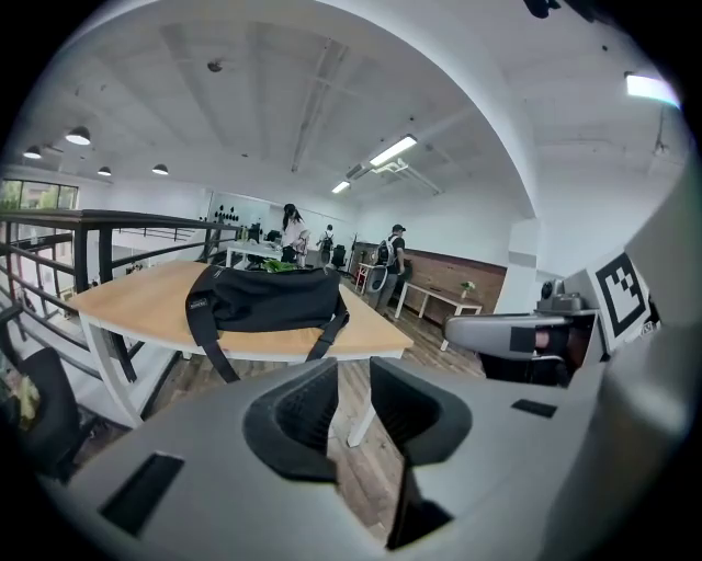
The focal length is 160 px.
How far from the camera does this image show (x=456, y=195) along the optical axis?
277.0 cm

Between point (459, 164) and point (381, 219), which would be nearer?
point (459, 164)

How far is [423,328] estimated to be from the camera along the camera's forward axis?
108.71 inches

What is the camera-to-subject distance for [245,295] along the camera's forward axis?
38.0cm

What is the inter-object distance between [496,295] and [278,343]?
290.8 centimetres

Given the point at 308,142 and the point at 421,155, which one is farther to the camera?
the point at 308,142

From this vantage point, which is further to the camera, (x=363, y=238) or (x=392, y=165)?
(x=363, y=238)

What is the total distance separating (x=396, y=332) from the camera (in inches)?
24.04

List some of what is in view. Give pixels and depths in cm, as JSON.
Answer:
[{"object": "bag", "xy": [264, 299], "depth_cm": 43.0}]

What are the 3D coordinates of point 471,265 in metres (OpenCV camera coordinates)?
(2.057, -0.212, 2.475)

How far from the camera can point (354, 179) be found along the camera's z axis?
12.053ft

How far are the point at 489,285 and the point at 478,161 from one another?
2.12 metres

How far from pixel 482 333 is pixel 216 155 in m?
7.19

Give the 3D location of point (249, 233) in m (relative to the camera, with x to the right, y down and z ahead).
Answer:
(-2.143, -0.933, 3.104)

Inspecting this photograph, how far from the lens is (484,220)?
7.511ft

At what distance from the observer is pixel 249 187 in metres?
4.77

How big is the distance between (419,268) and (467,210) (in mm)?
1558

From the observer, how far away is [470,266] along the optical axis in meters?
2.50
